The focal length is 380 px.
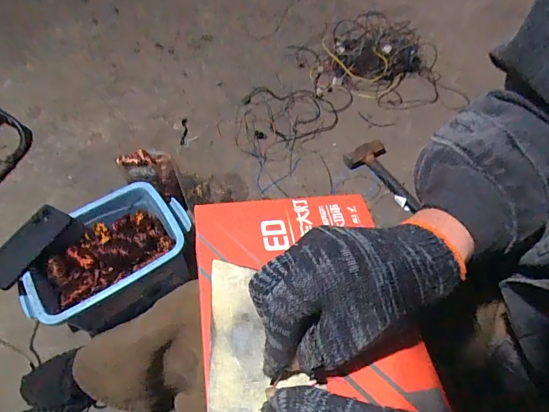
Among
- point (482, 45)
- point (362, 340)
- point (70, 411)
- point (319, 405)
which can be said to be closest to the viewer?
point (319, 405)

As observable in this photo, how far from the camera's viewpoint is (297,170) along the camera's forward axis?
2.990ft

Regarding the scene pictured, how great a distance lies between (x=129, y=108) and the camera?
1037 mm

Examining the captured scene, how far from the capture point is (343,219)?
33.0 centimetres

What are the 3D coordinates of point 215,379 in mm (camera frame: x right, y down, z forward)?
(-37, 107, 238)

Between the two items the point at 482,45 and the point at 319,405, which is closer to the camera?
the point at 319,405

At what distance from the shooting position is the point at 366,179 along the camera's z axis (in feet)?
2.942

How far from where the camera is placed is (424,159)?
33.3 centimetres

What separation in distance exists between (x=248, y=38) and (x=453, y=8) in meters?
0.681

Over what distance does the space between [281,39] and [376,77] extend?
0.299m

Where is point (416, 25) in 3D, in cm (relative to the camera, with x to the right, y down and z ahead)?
(41.5, -53.0, 112.7)

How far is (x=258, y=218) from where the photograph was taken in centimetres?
32.0

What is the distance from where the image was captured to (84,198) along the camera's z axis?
0.904 metres

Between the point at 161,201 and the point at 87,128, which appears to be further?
the point at 87,128

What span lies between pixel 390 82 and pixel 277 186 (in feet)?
1.480

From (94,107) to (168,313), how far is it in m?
0.819

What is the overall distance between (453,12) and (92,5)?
1.168 m

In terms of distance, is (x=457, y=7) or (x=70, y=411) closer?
(x=70, y=411)

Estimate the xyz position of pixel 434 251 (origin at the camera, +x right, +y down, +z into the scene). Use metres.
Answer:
(0.100, 0.028, 0.239)

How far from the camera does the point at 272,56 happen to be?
1.127m

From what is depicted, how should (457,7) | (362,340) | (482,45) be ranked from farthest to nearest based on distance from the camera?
1. (457,7)
2. (482,45)
3. (362,340)

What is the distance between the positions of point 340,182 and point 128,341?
23.14 inches

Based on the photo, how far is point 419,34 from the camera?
1.109m
